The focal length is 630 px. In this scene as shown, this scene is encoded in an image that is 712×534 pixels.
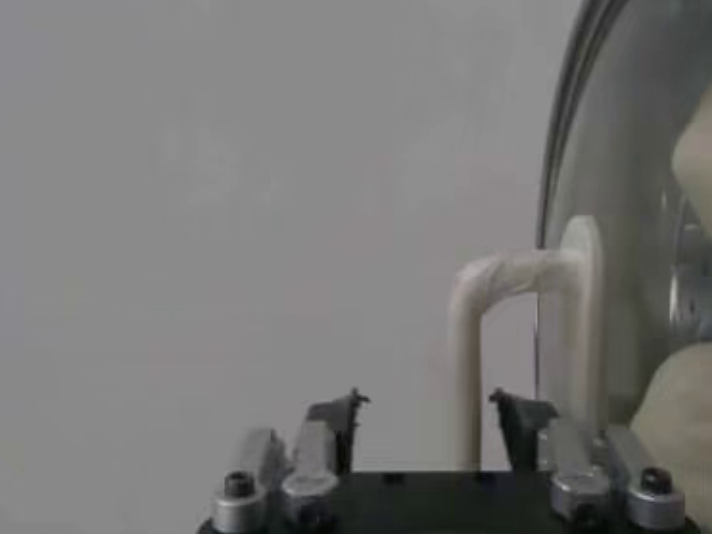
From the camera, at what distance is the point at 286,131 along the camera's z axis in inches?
20.04

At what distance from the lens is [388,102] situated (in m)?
0.499

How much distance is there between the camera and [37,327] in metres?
0.537

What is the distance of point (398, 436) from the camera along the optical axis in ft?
1.669

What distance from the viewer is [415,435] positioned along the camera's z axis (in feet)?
1.664

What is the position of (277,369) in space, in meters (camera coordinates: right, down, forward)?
(-0.063, 0.083, 0.519)

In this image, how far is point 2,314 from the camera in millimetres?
540

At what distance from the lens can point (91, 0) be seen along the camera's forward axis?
51.8 centimetres

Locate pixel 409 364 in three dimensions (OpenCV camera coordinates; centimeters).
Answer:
(4.4, 7.8, 50.8)

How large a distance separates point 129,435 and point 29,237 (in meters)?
0.182

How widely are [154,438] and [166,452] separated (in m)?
0.015

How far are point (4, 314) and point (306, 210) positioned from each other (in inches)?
10.47

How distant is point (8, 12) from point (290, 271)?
31.3 centimetres

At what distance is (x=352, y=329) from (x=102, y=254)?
213 millimetres

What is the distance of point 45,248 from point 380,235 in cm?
27.7

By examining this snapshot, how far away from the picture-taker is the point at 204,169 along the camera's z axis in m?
0.517

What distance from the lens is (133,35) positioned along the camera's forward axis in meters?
0.516

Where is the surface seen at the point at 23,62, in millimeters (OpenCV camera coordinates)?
(-270, -166, 529)
